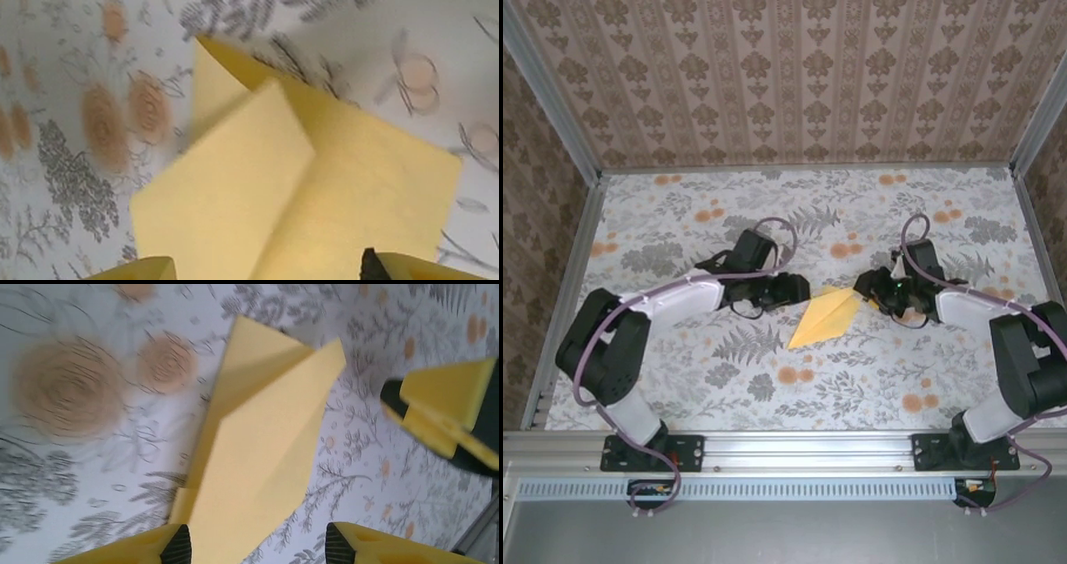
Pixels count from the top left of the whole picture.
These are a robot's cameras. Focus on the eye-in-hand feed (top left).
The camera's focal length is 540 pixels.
Operator: Along the approach vector, what's the offset from the TCP to the paper plane at pixel (x=290, y=198)? (Unit: m) Answer in JSON.
Robot: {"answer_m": 0.055}
Operator: What's the horizontal offset of the paper plane at pixel (x=290, y=198) from the tool tip in this view? (Unit: m) Answer in JSON. Count right as positive.
Robot: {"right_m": 0.006}
